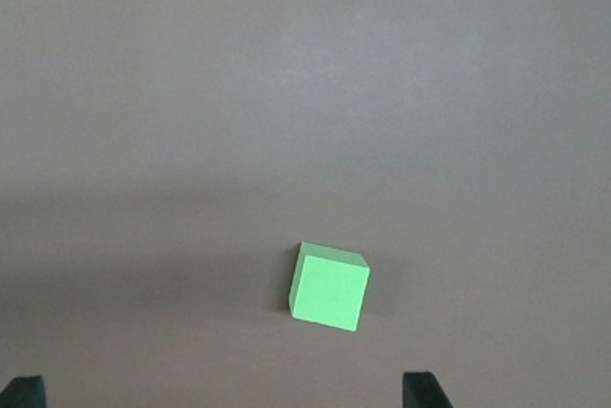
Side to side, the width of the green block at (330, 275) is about 6.4 cm.
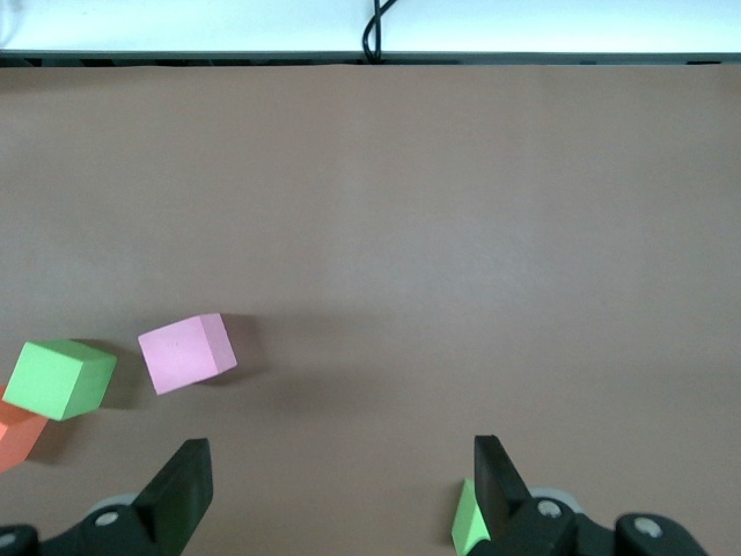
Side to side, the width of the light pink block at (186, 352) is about 7.8 cm.
